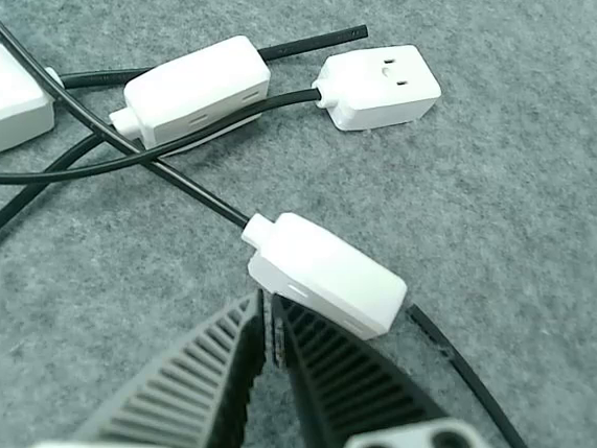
In camera coordinates, pixel <504, 128> has a depth of 0.241 metres.
In camera coordinates, the socket seen at <327, 277> has a depth of 0.152 metres.
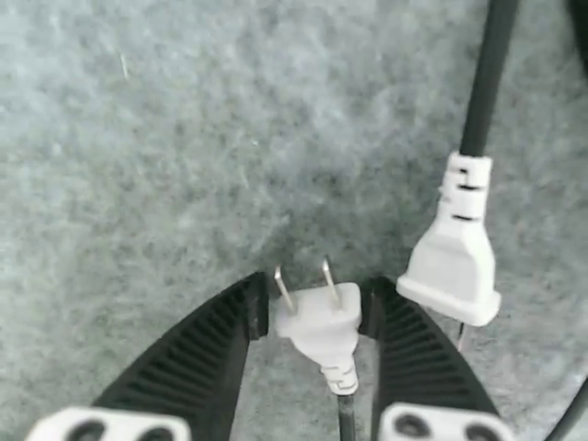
In camera coordinates, the grey carpet seen at <138, 138> has a depth of 0.109 metres.
In camera coordinates, the white two-prong plug seen at <316, 322> has a depth of 0.127 metres.
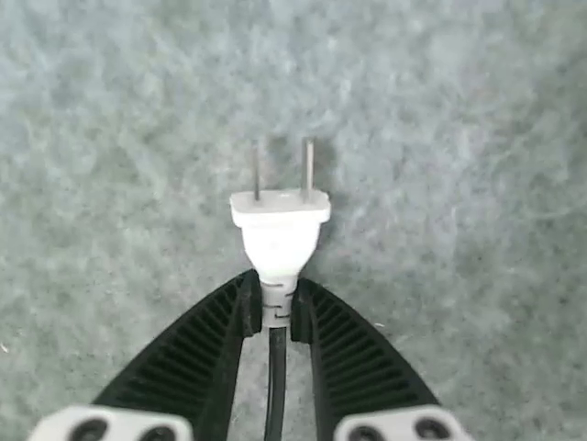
In camera coordinates, the white two-prong plug seen at <277, 223> has a depth of 0.100 metres.
In camera coordinates, pixel <534, 93> has a depth of 0.100 metres.
